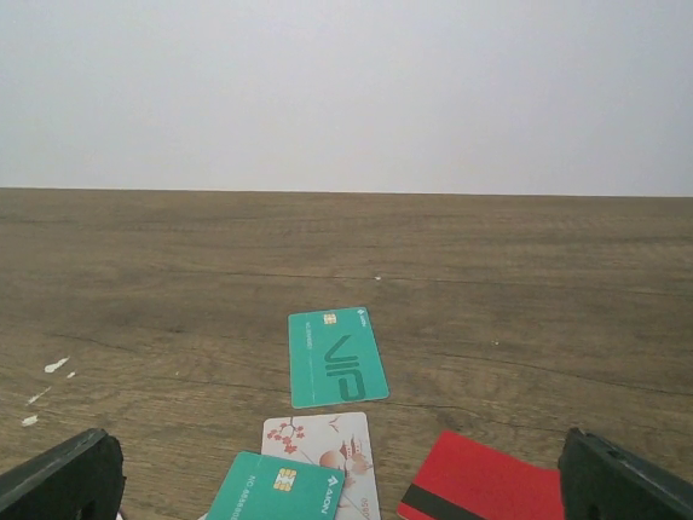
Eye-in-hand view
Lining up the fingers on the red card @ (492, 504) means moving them 7 cm to the right and 10 cm down.
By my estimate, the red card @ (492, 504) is 20 cm from the camera.
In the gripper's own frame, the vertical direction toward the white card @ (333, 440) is down.
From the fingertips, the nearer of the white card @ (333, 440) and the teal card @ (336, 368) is the white card.
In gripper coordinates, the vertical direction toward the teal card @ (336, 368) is down.
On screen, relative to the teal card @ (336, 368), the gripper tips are lower.
